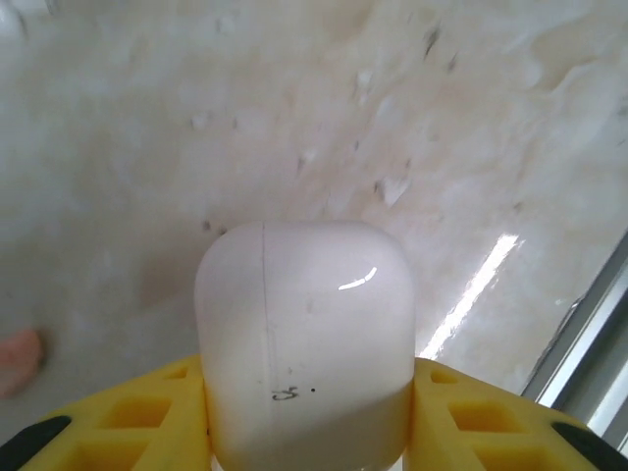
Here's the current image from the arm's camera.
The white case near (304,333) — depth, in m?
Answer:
It's roughly 0.068 m from the lens.
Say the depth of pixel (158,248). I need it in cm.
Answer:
17.9 cm.
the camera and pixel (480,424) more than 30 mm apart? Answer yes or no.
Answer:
Yes.
